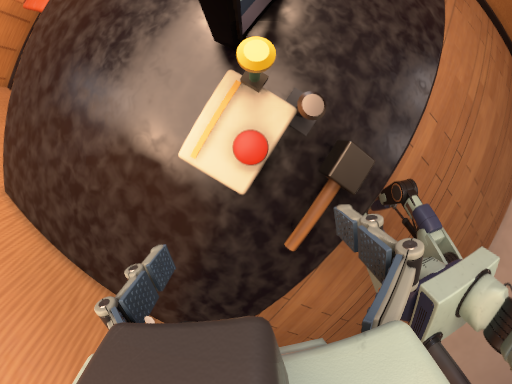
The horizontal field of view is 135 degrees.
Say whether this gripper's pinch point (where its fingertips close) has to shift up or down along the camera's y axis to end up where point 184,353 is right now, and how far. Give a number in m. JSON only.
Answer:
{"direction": "up", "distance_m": 0.016}

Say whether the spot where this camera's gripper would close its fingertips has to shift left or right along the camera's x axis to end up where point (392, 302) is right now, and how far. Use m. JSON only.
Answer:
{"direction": "right", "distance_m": 0.057}

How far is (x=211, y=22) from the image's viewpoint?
0.905 feet

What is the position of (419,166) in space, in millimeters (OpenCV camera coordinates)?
(1152, -180, 1228)

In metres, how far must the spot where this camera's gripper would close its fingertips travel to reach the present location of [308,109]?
0.23

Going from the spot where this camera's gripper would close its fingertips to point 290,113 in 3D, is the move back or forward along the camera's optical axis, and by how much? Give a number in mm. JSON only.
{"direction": "forward", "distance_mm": 178}

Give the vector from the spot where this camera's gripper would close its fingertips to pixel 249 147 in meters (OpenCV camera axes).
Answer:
(-0.006, -0.109, 0.169)

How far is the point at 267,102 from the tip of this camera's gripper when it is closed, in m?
0.26

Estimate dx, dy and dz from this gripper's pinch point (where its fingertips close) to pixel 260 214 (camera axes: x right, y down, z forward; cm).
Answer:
(1.4, 0.8, 28.3)

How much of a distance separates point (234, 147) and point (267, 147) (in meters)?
0.05

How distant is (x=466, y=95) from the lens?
42.68 inches

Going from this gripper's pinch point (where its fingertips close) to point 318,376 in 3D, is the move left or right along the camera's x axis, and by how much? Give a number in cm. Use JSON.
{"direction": "right", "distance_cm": 1.7}

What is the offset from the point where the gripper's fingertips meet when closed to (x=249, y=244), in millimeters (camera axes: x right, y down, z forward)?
(-10, 76, 300)

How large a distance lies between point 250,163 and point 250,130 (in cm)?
5.3

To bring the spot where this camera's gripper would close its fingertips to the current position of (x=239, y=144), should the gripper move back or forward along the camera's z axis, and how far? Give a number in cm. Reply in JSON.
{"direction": "forward", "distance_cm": 16.7}

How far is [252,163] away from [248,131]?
52mm

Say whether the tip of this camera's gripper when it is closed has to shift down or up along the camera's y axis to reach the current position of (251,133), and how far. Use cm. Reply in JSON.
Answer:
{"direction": "up", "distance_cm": 13.1}

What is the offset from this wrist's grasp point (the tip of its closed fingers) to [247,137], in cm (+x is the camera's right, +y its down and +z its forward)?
(-0.9, -12.4, 16.5)

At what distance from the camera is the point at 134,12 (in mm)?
327

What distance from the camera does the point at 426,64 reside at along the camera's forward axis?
0.37m
